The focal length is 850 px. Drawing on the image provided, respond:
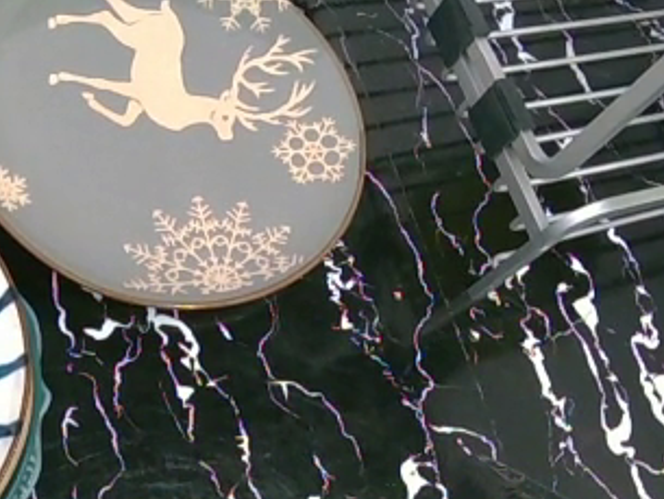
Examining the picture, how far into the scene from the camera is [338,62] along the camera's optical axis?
19.19 inches

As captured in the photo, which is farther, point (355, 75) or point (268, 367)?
point (355, 75)

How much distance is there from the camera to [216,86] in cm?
46.8

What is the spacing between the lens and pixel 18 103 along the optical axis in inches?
16.25

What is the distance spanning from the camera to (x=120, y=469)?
1.239 feet

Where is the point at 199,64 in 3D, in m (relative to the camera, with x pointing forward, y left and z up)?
(0.469, 0.073, 0.099)

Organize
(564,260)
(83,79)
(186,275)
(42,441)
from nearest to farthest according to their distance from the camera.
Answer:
(42,441) → (186,275) → (83,79) → (564,260)

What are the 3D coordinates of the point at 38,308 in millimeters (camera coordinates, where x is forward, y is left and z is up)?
(396, 141, -28)

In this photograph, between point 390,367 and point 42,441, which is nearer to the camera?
point 42,441

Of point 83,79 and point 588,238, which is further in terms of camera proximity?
point 588,238

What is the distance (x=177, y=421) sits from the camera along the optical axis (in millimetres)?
398

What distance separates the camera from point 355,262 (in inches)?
18.68

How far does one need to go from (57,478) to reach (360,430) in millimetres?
154

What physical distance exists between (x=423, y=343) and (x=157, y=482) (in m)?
0.17

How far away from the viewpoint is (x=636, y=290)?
1.774 feet

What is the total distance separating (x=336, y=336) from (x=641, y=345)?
19.4 centimetres

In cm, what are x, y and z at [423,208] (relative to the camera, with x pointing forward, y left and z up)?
(50.8, -5.1, 2.2)

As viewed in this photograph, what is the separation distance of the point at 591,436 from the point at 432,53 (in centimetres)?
25.2

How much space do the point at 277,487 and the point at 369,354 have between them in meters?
0.09

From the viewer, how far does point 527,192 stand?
1.462 feet

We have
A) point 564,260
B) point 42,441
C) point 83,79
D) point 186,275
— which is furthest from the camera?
point 564,260

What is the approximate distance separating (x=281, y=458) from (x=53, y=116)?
204 mm

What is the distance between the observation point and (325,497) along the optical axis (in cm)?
41.0
